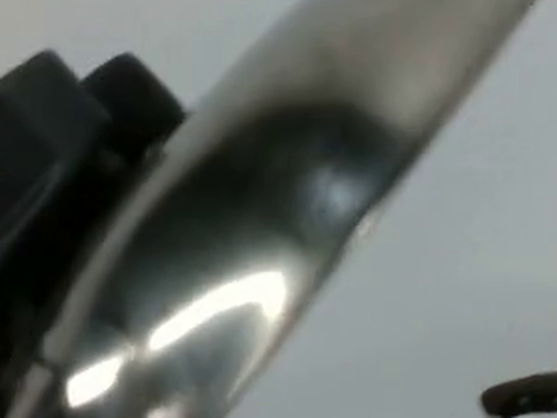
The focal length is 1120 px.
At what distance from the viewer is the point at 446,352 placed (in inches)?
27.17

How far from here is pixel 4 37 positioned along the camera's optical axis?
75.5cm

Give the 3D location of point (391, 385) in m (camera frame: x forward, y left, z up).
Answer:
(0.728, -0.074, -0.116)

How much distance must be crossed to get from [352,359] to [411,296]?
0.075 meters

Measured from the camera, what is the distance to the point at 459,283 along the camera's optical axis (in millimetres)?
664

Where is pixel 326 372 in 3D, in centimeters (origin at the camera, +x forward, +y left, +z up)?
(75.3, -3.3, -11.1)

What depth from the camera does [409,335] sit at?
27.62 inches

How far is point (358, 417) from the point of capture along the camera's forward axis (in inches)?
29.75

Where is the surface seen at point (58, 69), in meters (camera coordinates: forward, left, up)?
(0.242, 0.047, 0.030)

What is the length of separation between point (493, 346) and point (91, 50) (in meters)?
0.311

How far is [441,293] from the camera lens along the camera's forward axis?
674 millimetres

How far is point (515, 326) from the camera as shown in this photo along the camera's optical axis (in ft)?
2.151

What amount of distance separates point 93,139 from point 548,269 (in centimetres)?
43.6

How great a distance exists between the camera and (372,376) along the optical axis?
0.732 meters

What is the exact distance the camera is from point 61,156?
23.2 centimetres
